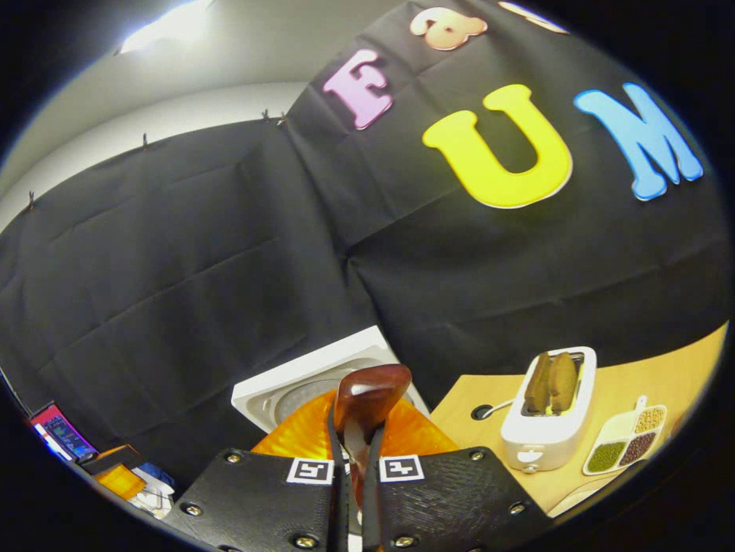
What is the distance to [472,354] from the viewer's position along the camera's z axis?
2.262 ft

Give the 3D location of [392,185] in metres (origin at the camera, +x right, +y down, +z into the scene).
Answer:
(0.072, -0.283, 0.666)

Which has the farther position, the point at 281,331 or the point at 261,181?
the point at 281,331

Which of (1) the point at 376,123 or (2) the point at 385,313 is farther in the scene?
(2) the point at 385,313

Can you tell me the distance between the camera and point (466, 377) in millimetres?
678

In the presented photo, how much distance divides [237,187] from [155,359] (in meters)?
0.843

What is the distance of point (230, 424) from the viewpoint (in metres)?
0.798

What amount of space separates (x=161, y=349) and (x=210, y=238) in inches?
21.62

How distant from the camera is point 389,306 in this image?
0.807m

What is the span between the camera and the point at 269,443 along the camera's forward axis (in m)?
0.076

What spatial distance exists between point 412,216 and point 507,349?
1.649 ft

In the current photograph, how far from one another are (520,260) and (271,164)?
86.5 cm

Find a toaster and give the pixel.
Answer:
(549,416)

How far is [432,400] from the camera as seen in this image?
828mm

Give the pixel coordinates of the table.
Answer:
(668, 380)

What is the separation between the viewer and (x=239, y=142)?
0.834 m

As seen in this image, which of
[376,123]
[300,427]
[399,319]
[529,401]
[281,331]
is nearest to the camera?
[300,427]

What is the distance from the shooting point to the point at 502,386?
21.66 inches

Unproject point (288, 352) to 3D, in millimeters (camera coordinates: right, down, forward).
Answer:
(-328, 360, 988)

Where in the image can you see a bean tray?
(625, 443)
